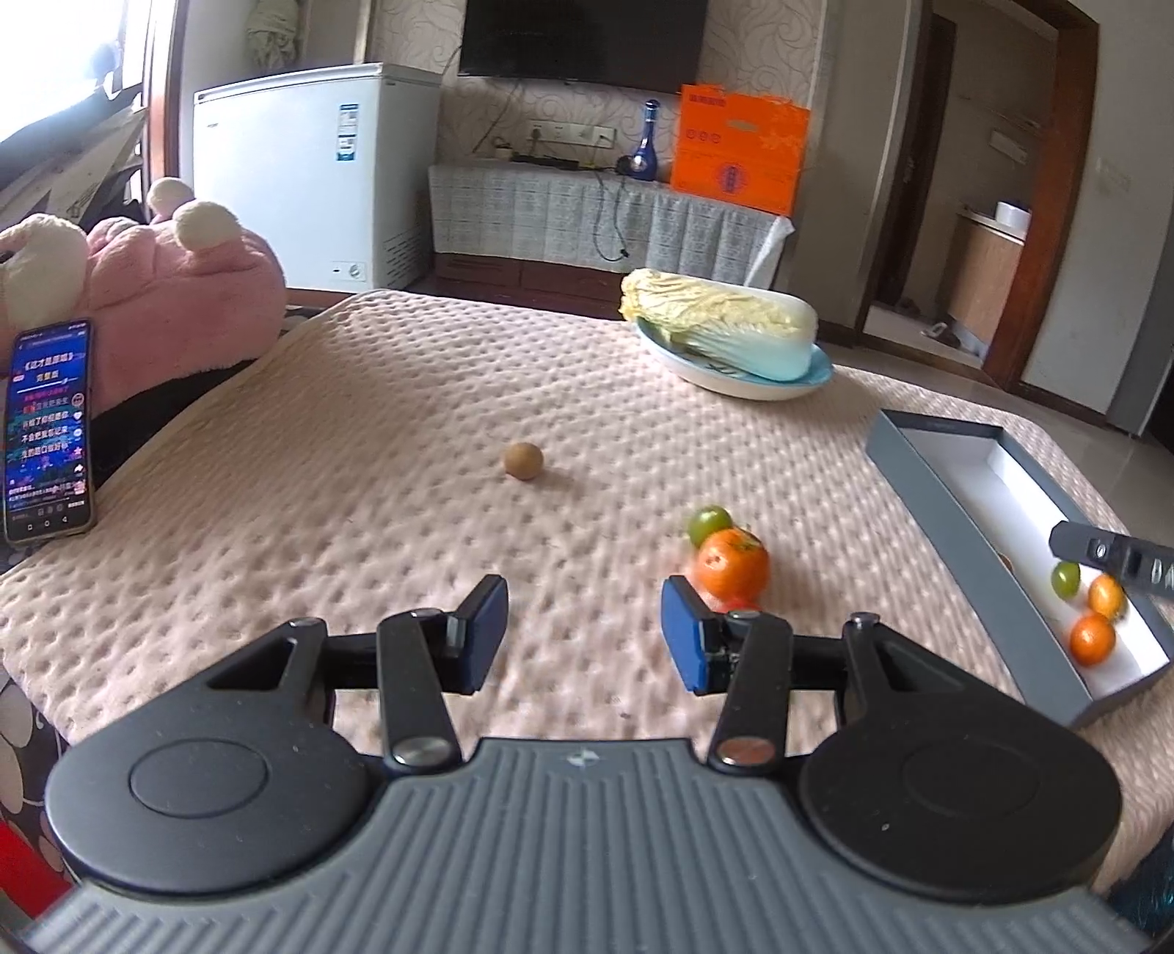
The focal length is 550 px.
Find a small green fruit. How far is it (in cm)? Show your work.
Location: (709, 523)
Endpoints: (688, 535), (727, 512)
Size in the image = sqrt((727 - 688)**2 + (535 - 512)**2) = 45 px
True size ~ 2.6 cm
Distance = focal length * true size / size in the image = 550 * 2.6 / 45 = 31.8 cm
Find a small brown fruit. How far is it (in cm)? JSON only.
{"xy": [523, 461], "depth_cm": 33.8}
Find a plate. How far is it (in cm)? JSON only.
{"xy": [734, 382], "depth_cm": 44.7}
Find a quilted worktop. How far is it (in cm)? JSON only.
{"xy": [353, 441], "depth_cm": 35.1}
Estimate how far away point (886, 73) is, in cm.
150.2
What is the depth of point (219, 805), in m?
0.04
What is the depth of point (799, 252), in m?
1.98
